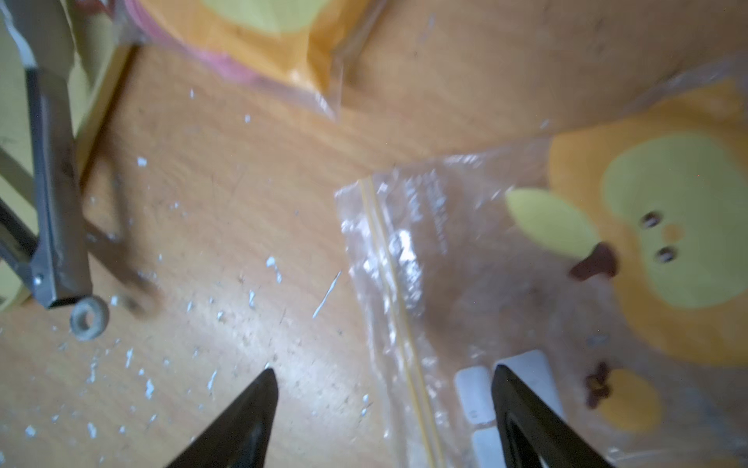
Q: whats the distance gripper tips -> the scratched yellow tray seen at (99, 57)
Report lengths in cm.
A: Estimated at 27.9 centimetres.
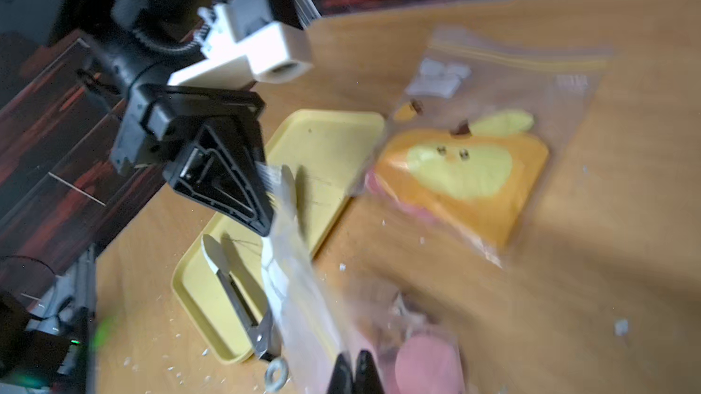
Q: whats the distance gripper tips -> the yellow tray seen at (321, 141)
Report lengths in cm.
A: Estimated at 36.6 centimetres.
